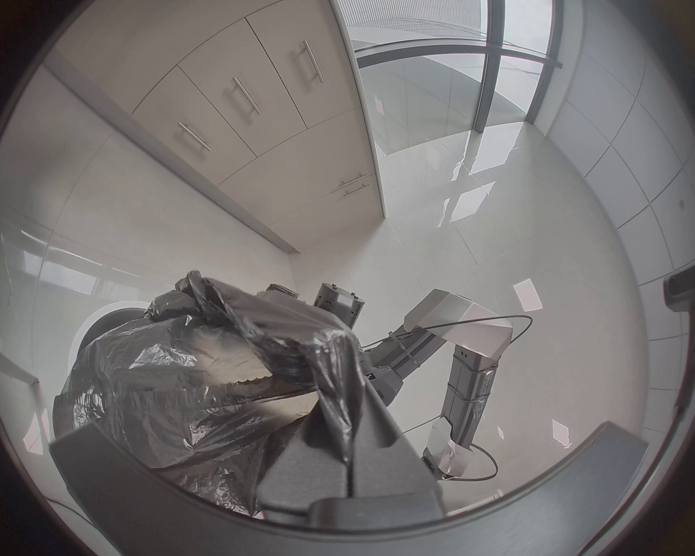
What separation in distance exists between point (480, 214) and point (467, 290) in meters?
0.564

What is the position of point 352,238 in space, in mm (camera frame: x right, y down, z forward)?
(41, -289, 1305)

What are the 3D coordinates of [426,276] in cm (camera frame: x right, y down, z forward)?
(49.3, -2.1, 111.1)

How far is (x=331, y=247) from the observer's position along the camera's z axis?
1.334 m

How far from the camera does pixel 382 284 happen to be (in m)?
1.173

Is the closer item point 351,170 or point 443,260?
point 351,170

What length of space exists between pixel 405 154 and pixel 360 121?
39.11 inches

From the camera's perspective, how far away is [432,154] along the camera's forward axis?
4.298 ft

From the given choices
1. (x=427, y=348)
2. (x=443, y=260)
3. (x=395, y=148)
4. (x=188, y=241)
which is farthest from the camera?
(x=395, y=148)

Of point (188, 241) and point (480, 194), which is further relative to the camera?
point (480, 194)

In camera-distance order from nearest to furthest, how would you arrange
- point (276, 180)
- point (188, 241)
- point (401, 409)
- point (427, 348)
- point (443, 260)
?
point (427, 348) → point (188, 241) → point (276, 180) → point (401, 409) → point (443, 260)

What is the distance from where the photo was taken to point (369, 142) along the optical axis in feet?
2.304

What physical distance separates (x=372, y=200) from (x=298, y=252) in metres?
0.670

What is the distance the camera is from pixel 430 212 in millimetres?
1198

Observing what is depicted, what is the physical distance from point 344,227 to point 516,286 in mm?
1200

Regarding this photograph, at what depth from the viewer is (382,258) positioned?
3.984 feet

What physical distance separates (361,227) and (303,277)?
54.5 cm

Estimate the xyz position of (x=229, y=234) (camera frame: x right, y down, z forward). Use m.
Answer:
(-0.571, -0.218, 0.815)

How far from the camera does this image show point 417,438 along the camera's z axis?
86.8cm

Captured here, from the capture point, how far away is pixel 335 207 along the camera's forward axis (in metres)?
1.047

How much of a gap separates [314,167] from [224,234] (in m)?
0.517

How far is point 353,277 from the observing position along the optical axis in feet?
4.049

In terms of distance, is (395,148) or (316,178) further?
(395,148)
